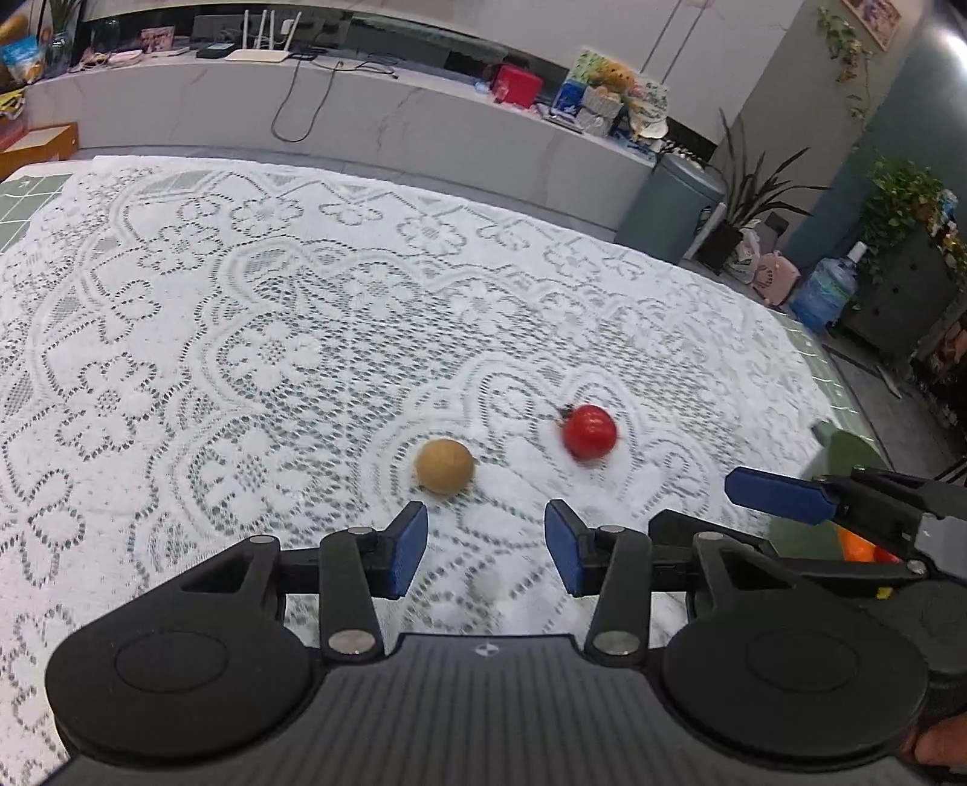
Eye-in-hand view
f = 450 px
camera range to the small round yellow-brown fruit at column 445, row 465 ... 20.6 cm
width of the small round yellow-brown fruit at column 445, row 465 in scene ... 2.7 cm
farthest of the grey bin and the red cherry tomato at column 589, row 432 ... the grey bin
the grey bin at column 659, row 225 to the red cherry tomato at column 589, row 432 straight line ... 138.4 cm
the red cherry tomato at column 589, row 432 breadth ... 3.1 cm
